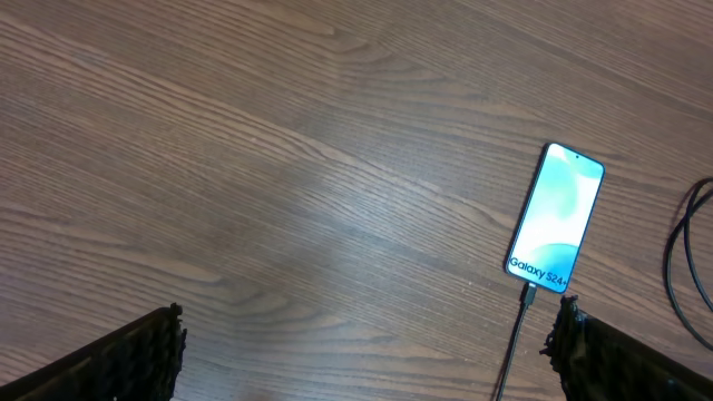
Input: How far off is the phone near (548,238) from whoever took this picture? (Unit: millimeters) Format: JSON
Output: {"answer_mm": 396}
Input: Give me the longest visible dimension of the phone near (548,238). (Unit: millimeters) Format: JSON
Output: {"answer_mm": 155}
